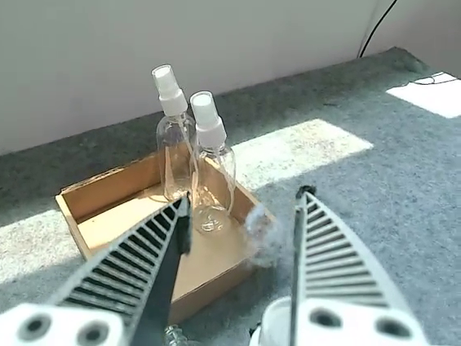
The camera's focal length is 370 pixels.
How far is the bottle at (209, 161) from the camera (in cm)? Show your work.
Physical size ≈ 3.4 cm
Edges: (195, 162), (234, 161)
Size in pixels = √((234 − 195)² + (162 − 161)²) = 39 px
Depth = focal length × physical size ÷ size in pixels = 370 × 3.4 ÷ 39 = 32.3 cm
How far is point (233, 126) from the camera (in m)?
0.50
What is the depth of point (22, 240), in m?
0.36
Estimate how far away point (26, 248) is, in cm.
34.9
